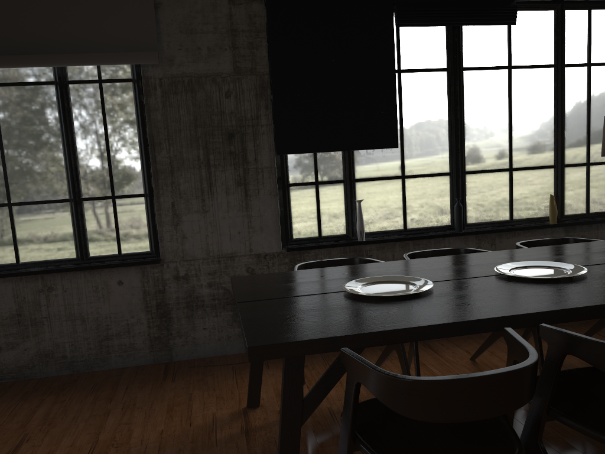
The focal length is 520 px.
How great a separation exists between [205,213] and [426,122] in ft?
7.83

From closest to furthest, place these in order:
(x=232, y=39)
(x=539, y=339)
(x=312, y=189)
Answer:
(x=539, y=339)
(x=232, y=39)
(x=312, y=189)

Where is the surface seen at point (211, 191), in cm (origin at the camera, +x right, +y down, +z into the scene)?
(-85, -49, 488)

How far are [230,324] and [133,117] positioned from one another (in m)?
2.13

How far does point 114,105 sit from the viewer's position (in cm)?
474

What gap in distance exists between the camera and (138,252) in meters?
4.93

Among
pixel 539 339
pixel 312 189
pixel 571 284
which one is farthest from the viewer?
pixel 312 189

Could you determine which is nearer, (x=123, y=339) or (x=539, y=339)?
(x=539, y=339)

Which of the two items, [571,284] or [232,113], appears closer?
[571,284]

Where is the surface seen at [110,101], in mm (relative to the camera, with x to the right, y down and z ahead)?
(-1729, -1285, 4723)

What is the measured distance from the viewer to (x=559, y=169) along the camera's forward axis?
5.57m

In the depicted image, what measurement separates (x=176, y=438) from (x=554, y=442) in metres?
2.40

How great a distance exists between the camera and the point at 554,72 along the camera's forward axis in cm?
545

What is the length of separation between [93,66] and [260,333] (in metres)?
3.45

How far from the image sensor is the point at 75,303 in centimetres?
479

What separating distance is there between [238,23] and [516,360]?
386 centimetres

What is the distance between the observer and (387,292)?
3.01 meters

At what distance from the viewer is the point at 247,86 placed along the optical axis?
15.8 ft

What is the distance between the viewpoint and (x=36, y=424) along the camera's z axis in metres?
3.86

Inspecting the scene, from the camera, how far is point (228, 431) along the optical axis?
3566mm

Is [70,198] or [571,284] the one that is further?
[70,198]

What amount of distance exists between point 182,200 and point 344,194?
1568mm

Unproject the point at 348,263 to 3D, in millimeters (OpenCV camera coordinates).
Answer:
(377, 160, 4317)
